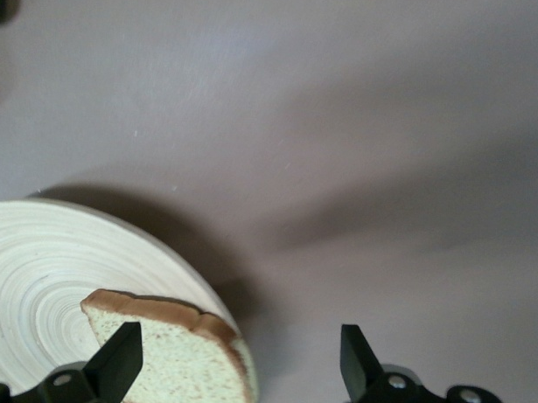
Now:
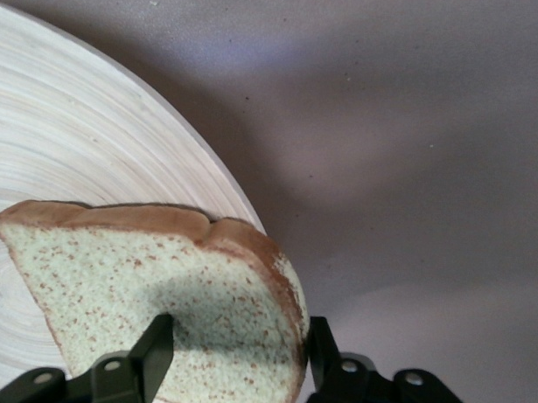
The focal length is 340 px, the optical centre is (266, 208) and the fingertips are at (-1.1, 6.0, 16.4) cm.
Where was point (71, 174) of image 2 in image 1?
[125, 279]
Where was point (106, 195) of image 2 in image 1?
[143, 291]
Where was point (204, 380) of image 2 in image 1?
out of view
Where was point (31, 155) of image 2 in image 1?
[106, 268]
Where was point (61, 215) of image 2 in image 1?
[118, 304]
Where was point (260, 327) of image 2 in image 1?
[224, 377]
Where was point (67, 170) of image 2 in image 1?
[123, 277]
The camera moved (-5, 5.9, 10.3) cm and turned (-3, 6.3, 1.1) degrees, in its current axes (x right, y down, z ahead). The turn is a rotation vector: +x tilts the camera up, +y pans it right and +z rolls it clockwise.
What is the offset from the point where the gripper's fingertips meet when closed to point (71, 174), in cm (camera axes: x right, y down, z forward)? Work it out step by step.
Same point in image 1: (125, 279)
Lens distortion: small
Without the rotation = (125, 279) rotated by (3, -6.3, -1.1) degrees = (82, 267)
Shift in y = 267 − 174 = 93 px
Pixels from centre = 267 − 208 = 59 px
Depth = (focal length × move down − pixels from centre × move ahead) ÷ shift = (340 × 5.9 − 59 × 10.3) ÷ 93 = (2006 − 607.7) ÷ 93 = 1398.3 ÷ 93 = 15.0 cm
Right of the camera = (x − centre x) × depth ÷ focal length = (71 − 266) × 15.0 ÷ 340 = -8.6 cm
Down from the camera = (y − centre y) × depth ÷ focal length = (174 − 208) × 15.0 ÷ 340 = -1.5 cm
From the fingertips = (right, down, depth) − fingertips = (-8.6, -1.5, 15.0) − (-1.1, 6.0, 16.4) = (-7.5, -7.5, -1.4) cm
Is that point where the fingertips would close? no
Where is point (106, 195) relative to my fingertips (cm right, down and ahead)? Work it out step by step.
Same point in image 1: (143, 291)
Lens distortion: small
Without the rotation = (143, 291) rotated by (3, -6.3, -1.1) degrees = (102, 279)
Shift in y = 279 − 195 = 84 px
Pixels from centre = 279 − 208 = 71 px
Depth = (focal length × move down − pixels from centre × move ahead) ÷ shift = (340 × 5.9 − 71 × 10.3) ÷ 84 = (2006 − 731.3) ÷ 84 = 1274.7 ÷ 84 = 15.2 cm
Right of the camera = (x − centre x) × depth ÷ focal length = (106 − 266) × 15.2 ÷ 340 = -7.2 cm
Down from the camera = (y − centre y) × depth ÷ focal length = (195 − 208) × 15.2 ÷ 340 = -0.6 cm
From the fingertips = (right, down, depth) − fingertips = (-7.2, -0.6, 15.2) − (-1.1, 6.0, 16.4) = (-6.1, -6.6, -1.2) cm
Is that point where the fingertips would close? no
